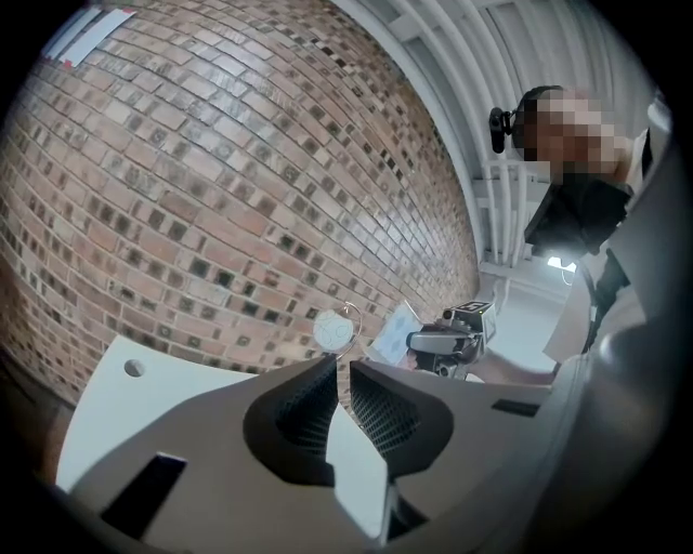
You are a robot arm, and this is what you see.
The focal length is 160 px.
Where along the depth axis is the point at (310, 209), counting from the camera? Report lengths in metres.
0.50 metres
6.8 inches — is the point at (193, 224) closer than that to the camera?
No
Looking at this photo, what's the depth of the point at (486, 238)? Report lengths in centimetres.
204 centimetres
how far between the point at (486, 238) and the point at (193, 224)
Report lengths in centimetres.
317 centimetres
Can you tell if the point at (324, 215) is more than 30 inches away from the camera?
No
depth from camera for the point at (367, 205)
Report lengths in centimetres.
63 centimetres
